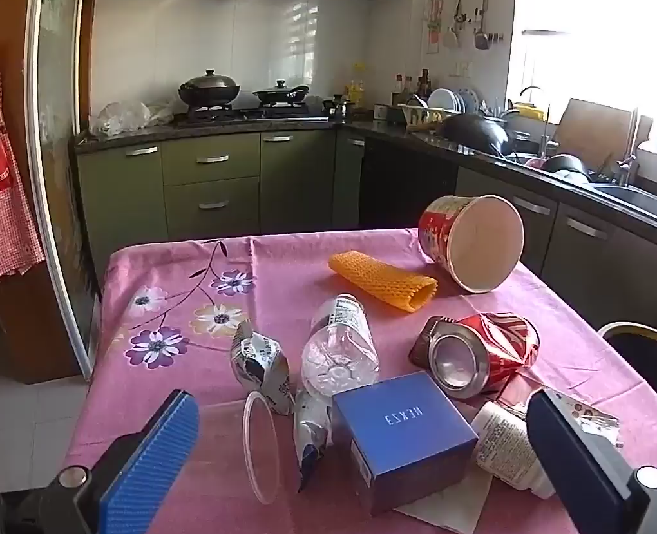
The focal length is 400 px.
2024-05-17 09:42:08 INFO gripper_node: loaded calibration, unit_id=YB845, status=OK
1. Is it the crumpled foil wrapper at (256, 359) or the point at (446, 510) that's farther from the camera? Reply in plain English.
Looks like the crumpled foil wrapper.
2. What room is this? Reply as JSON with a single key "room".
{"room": "kitchen"}
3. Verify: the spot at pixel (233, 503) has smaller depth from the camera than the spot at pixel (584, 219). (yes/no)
Yes
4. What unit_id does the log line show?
YB845
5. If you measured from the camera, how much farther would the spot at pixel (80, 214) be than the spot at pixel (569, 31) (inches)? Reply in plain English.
I'd say 12.9 in.
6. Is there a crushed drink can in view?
Yes, a red one.
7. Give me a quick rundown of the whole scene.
A two-fingered gripper is over a table with a pink floral cloth, holding mixed rubbish such as a clear plastic bottle, a crumpled can, a paper tub and foil wrappers, plus a blue box and an orange mesh sleeve. Behind it are green cabinets, a stove with pans on it, and a sink by a bright window.
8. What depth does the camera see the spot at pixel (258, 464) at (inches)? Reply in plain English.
About 10.7 in from the camera.
